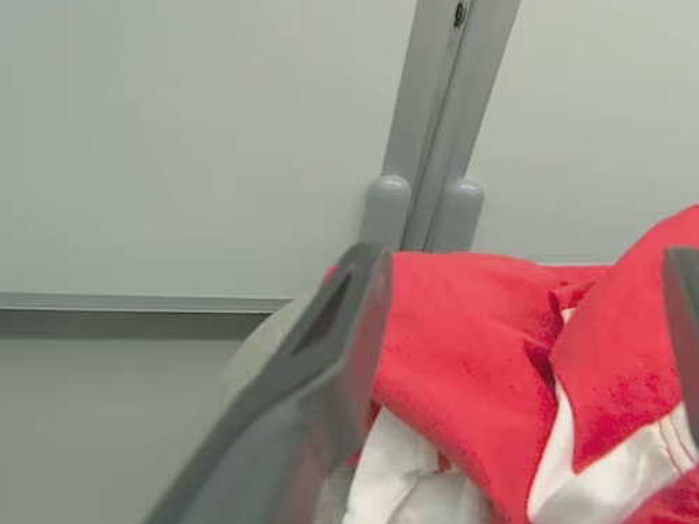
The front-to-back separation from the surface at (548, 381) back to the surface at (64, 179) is 0.390 m.
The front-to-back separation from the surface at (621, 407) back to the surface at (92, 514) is 0.398 m.
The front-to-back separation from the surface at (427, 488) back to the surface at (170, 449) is 0.400 m.
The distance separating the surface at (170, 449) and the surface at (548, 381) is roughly 0.478 m.
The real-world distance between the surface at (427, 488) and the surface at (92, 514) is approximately 0.423 m.
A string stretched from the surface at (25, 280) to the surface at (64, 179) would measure 0.111 m.
